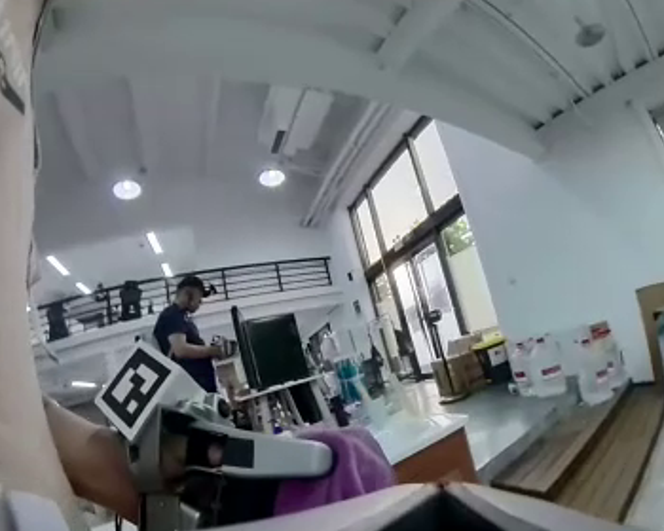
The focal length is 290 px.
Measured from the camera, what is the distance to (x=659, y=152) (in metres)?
1.460

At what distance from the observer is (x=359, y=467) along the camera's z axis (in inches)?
7.43

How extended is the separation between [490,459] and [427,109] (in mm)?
2401

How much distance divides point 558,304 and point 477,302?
59.23 inches

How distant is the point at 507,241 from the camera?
3.027 meters

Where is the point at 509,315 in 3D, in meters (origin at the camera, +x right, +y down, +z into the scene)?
(2.100, 0.531, 2.962)

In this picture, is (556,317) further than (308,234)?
No

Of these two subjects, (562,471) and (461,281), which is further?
(461,281)

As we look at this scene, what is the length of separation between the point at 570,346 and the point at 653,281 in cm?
104.3

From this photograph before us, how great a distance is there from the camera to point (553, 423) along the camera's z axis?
4.432 ft

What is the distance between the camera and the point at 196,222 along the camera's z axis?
23.780ft

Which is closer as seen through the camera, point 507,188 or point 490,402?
point 490,402

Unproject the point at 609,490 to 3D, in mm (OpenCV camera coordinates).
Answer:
(1190, 981, 593)

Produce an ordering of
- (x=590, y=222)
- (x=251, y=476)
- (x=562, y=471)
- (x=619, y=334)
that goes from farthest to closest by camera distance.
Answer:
(x=590, y=222) → (x=619, y=334) → (x=562, y=471) → (x=251, y=476)

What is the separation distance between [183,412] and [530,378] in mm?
2648

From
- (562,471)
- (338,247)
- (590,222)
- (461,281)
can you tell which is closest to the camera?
(562,471)

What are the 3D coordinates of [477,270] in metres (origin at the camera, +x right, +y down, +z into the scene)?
(2.069, -0.009, 3.856)

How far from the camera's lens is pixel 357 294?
6.845 metres

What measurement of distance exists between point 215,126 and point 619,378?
24.759ft

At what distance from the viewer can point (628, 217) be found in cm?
172.5

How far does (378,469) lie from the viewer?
19.6cm

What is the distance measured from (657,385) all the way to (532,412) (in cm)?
131.3

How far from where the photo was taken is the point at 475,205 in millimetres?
3499
